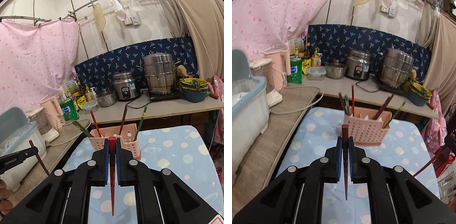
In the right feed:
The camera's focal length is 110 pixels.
<question>Is the camera closer to the pink utensil basket @ (365, 132) than to pixel (293, 93)?</question>
<answer>yes</answer>
<question>When you look at this photo, can you tell me which of the two, pixel (382, 134) or pixel (408, 86), is positioned farther away from the camera that took it?</question>
<answer>pixel (408, 86)</answer>
<question>Depth-wise, which is further back, pixel (338, 144) or pixel (343, 73)?</question>
<answer>pixel (343, 73)</answer>
<question>depth from camera for pixel (306, 50)
(Unit: centimeters) Leave out the unit.</question>
<answer>92.1</answer>
<question>Pixel (333, 33) is how far from the camera in centimeters? Leave out the unit.</question>
<answer>90.5</answer>
<question>How far from the pink utensil basket @ (365, 132) is pixel (343, 73) in centimeters? Leave out the unit.</question>
<answer>65.3</answer>
